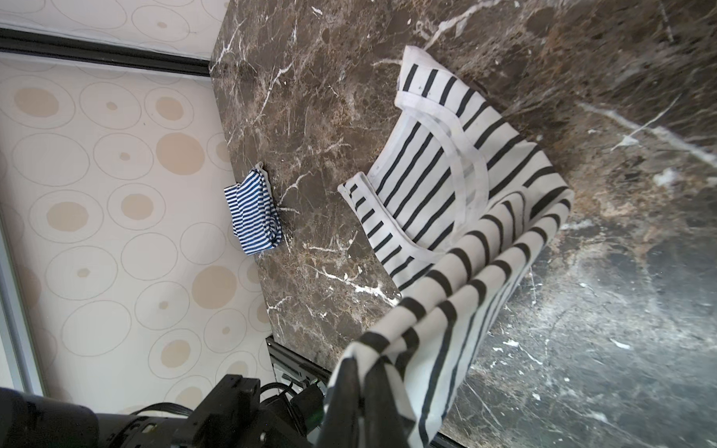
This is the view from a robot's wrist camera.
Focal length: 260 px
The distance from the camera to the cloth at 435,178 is 25 centimeters.
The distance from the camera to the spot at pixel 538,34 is 18 centimeters.
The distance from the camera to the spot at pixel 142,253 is 62 centimeters.
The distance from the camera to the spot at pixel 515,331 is 23 centimeters.
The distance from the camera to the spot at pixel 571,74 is 17 centimeters.
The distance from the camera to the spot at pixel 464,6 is 21 centimeters.
